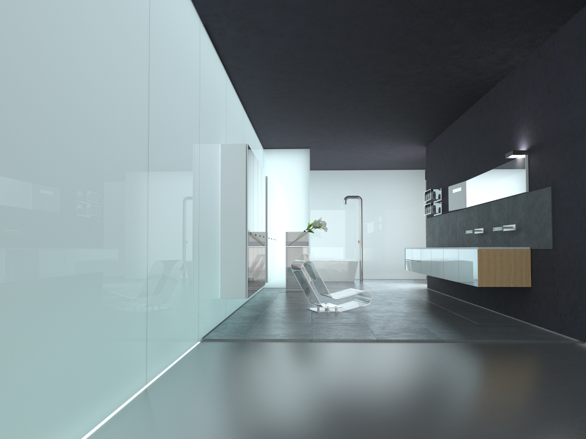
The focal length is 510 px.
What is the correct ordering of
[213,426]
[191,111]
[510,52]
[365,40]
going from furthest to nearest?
[510,52] > [365,40] > [191,111] > [213,426]

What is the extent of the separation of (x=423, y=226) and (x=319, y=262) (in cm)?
396

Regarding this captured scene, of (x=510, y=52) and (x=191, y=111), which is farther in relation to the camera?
(x=510, y=52)

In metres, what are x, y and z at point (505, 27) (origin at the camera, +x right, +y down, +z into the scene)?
(2.62, -2.50, 6.25)

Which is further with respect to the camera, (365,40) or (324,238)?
(324,238)

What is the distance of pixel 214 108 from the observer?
6.88 metres

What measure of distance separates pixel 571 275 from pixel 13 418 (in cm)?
591

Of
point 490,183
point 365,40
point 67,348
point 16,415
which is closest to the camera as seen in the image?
point 16,415

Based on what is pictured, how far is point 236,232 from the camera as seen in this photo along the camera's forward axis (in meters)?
7.23

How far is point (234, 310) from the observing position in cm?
863

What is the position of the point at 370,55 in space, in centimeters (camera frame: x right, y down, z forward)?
(109, -247, 713)

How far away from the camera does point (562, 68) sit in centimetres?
620

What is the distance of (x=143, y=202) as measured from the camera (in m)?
3.94

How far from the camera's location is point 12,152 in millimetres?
2220

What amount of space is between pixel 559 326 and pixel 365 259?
36.6 feet

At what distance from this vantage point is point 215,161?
6.91m

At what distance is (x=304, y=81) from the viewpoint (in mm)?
8250

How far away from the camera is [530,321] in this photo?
715 cm

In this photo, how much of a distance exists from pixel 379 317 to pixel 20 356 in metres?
6.18

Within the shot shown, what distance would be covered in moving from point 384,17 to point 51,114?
179 inches

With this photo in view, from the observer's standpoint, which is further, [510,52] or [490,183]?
[490,183]

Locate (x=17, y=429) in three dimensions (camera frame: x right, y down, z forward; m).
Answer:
(-1.22, 0.88, 2.25)

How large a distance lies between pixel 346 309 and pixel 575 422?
550 cm
